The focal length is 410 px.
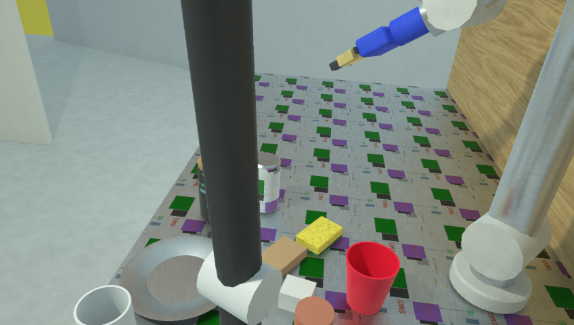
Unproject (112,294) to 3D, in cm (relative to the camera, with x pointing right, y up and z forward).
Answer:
(-24.8, -18.8, 58.2)

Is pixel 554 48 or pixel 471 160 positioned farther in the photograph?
pixel 471 160

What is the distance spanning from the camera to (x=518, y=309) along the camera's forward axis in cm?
69.5

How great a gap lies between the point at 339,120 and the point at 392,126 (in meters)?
0.173

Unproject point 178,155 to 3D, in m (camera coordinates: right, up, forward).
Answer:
(-0.731, 0.048, 2.754)

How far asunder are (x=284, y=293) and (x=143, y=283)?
247 millimetres

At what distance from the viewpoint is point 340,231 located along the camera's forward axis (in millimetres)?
835

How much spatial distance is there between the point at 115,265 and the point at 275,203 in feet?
4.184

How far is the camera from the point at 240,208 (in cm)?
41.6

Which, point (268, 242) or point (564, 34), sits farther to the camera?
point (268, 242)

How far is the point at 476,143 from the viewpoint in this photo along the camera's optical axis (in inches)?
50.06

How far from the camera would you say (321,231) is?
82.4 cm

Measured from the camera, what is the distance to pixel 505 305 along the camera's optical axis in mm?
684

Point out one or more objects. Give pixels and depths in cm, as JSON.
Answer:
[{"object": "plate", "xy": [168, 278], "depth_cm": 72.3}, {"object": "box", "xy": [284, 254], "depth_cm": 76.4}, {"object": "can", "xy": [269, 181], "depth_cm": 86.3}, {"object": "block", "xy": [294, 292], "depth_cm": 66.9}]

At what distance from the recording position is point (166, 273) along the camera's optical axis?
73.2cm

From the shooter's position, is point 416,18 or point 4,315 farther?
point 4,315

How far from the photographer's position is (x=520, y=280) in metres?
0.720

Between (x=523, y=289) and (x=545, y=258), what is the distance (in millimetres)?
171
